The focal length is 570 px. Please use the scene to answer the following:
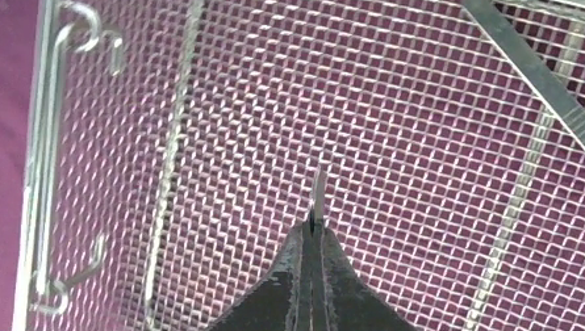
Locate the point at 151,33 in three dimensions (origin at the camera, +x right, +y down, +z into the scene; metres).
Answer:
(-0.063, -0.059, 0.257)

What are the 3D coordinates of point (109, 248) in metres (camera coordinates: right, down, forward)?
(-0.088, 0.040, 0.277)

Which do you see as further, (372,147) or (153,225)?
(153,225)

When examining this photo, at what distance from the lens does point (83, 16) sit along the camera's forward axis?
0.683 ft

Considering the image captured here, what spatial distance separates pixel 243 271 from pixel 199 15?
4.77 inches

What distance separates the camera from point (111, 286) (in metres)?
0.292

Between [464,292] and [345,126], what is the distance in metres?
0.088

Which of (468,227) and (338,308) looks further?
(468,227)

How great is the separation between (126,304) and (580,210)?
0.737 feet

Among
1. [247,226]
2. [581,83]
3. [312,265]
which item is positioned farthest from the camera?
[247,226]

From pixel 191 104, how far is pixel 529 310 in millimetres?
175

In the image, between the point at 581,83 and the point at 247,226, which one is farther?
the point at 247,226

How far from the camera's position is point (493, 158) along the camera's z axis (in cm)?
22.8

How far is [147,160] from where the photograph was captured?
10.99 inches

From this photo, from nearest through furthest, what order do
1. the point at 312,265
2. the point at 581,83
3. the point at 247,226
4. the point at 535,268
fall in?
1. the point at 312,265
2. the point at 581,83
3. the point at 535,268
4. the point at 247,226

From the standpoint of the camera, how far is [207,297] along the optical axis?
28.4cm

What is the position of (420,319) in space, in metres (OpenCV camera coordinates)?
(0.057, 0.069, 0.251)

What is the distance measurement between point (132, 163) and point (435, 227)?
145 millimetres

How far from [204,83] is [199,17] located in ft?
0.095

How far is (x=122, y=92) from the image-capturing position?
0.821 ft

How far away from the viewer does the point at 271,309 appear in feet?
0.293

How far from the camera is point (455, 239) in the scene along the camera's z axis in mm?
238

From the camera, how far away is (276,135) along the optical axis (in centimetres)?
25.5
